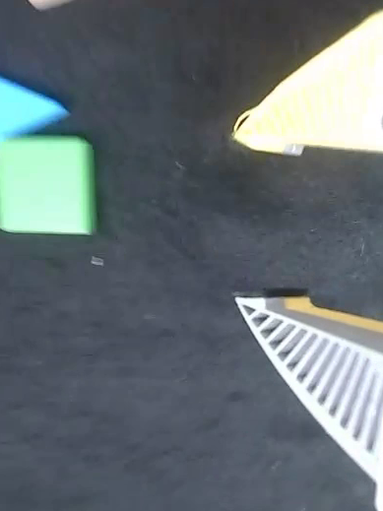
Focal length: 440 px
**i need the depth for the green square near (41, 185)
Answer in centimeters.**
18.0

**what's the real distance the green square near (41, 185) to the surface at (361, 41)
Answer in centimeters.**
13.4

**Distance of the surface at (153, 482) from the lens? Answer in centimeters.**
21.0

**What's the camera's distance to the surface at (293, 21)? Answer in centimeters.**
16.6

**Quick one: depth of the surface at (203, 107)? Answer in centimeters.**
17.6

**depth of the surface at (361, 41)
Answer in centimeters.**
8.3

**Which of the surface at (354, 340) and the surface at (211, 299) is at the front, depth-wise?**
surface at (354, 340)

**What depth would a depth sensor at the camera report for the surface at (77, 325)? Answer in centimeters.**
20.0

